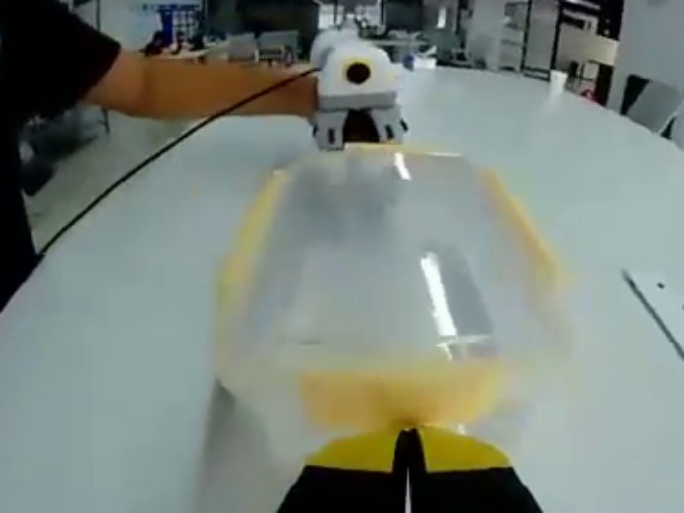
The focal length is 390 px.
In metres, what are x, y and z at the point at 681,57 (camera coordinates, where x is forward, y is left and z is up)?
(1.639, -2.277, 1.451)

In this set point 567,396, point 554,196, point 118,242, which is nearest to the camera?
point 567,396

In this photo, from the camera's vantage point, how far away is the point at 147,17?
4.644 meters

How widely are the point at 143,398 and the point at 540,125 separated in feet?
2.700

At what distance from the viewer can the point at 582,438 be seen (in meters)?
0.157

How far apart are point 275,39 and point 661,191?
6.933 metres

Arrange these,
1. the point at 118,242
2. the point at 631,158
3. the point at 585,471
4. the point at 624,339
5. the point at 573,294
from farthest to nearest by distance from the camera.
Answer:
the point at 631,158 > the point at 118,242 > the point at 573,294 > the point at 624,339 > the point at 585,471

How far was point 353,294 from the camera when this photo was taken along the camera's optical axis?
0.880 feet

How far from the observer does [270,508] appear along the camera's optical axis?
14.6cm

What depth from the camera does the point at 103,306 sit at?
0.264 metres

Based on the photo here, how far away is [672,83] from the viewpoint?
5.876 ft

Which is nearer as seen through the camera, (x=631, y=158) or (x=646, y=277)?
(x=646, y=277)

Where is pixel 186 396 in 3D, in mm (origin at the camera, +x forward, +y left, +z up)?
(199, 92, -78)

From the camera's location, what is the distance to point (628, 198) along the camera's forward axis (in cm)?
40.6

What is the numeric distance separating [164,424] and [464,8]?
684.6cm

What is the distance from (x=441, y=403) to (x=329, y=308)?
147 millimetres

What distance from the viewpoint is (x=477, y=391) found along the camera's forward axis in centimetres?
11.6

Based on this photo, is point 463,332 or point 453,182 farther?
point 453,182

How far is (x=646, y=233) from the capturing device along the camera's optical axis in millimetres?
329

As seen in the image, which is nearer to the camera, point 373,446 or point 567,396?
point 373,446

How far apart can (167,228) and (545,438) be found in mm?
363

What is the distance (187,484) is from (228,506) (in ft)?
0.080

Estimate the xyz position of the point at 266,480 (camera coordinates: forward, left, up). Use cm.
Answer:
(15.8, 3.9, -10.4)
